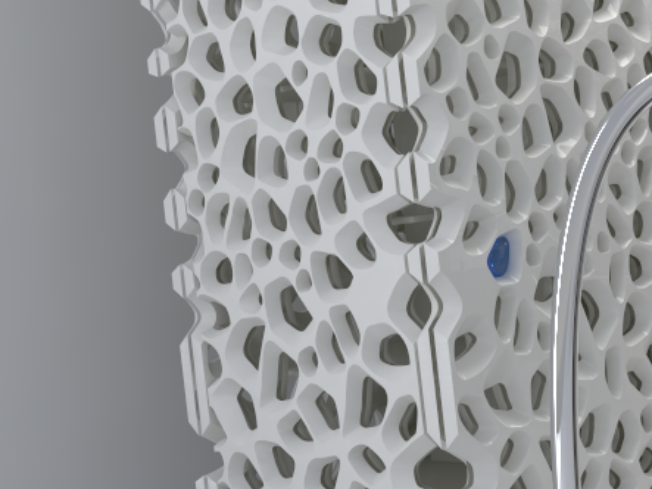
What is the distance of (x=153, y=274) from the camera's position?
5870 millimetres

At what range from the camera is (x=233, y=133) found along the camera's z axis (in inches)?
172

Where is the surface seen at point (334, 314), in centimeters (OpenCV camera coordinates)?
(3, 22, 413)

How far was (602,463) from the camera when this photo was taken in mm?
4279

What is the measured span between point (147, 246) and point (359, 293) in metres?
2.06

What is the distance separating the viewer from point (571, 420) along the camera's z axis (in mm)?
2732

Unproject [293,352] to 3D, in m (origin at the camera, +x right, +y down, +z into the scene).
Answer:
(-0.10, 0.35, 4.25)

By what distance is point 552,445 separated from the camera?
2748 mm

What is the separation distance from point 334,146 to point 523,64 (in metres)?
0.66

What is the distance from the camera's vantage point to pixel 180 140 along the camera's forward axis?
459 cm

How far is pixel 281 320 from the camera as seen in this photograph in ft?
14.2

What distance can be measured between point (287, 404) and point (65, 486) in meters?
1.57

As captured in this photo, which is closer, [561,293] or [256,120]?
[561,293]

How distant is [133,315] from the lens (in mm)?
5778

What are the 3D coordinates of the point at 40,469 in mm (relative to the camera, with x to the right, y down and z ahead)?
(-1168, 919, 5413)

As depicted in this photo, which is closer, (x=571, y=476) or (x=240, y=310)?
(x=571, y=476)

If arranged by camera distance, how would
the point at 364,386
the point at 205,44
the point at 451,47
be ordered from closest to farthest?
the point at 451,47 < the point at 364,386 < the point at 205,44

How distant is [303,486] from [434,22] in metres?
1.56

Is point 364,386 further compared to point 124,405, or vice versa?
point 124,405

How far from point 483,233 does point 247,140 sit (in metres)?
0.91

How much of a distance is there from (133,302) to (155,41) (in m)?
1.19

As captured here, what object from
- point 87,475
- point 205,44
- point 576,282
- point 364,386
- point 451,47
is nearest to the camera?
point 576,282

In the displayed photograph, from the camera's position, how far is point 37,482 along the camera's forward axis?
540 cm
